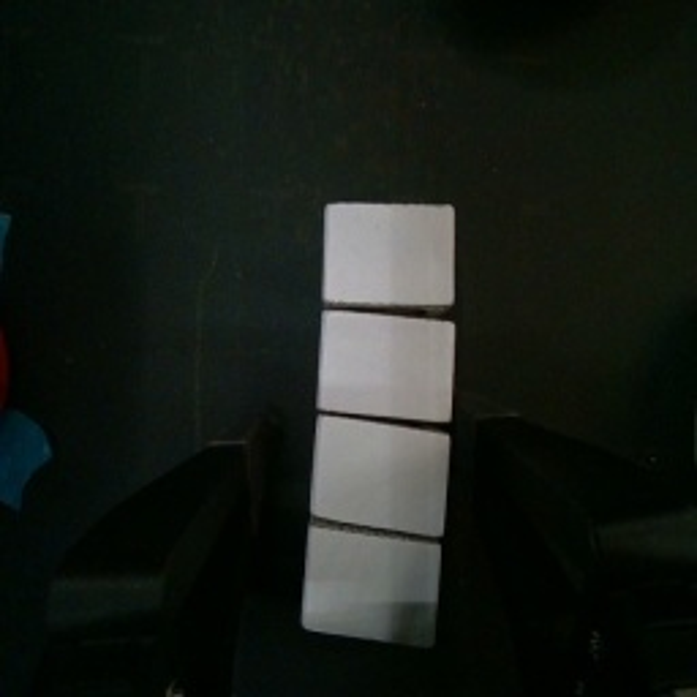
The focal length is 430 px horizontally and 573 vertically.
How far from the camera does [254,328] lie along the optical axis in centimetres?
15.0

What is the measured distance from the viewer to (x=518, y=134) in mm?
149

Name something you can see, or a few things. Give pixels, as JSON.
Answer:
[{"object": "sushi roll", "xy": [379, 475]}]

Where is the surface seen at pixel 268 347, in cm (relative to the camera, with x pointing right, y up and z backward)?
(-2.9, 0.1, -14.9)

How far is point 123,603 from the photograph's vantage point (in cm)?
6.9

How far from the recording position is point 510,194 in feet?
0.49

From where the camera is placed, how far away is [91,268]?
5.95 inches

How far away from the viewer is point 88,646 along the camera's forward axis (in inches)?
2.69

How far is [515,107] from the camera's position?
149 millimetres

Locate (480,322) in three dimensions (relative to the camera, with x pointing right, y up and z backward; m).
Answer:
(0.045, 0.008, -0.148)

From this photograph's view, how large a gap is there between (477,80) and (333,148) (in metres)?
0.05

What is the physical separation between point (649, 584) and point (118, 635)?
89mm

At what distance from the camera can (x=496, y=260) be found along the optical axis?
0.486ft
